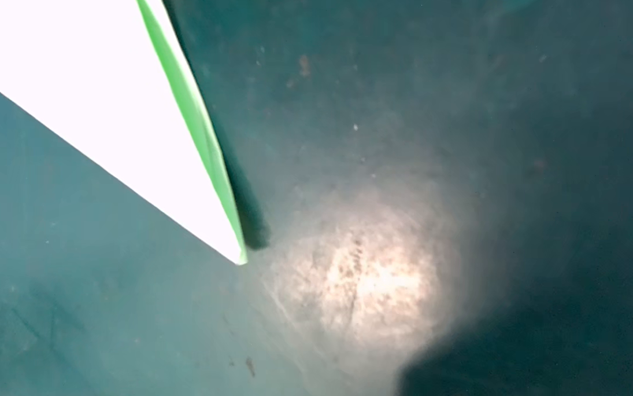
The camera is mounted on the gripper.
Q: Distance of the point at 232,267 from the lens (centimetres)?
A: about 11.9 cm
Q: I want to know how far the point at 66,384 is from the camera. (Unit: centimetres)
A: about 18.2 cm
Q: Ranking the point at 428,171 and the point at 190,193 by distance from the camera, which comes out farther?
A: the point at 190,193
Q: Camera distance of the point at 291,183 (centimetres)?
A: about 10.3 cm
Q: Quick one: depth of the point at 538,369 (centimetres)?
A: about 7.9 cm
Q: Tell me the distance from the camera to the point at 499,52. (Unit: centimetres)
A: about 7.2 cm
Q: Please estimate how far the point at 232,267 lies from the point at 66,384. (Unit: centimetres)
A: about 11.6 cm
